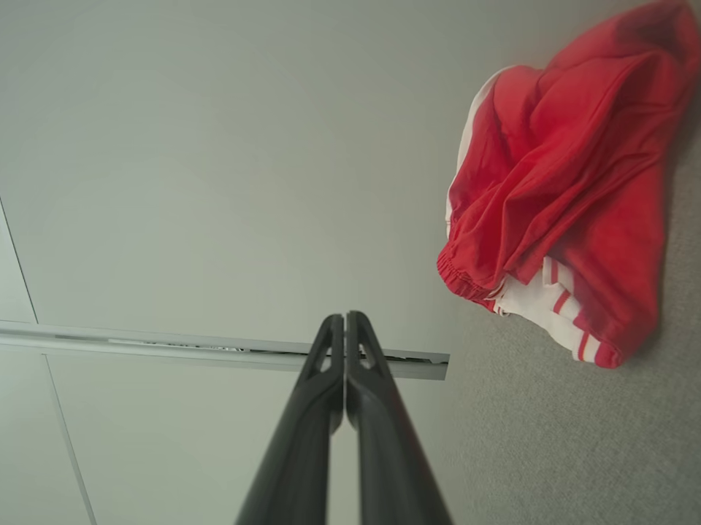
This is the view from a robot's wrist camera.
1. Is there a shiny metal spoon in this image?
no
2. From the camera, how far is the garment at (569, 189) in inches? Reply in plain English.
The camera is 8.8 inches from the garment at (569, 189).
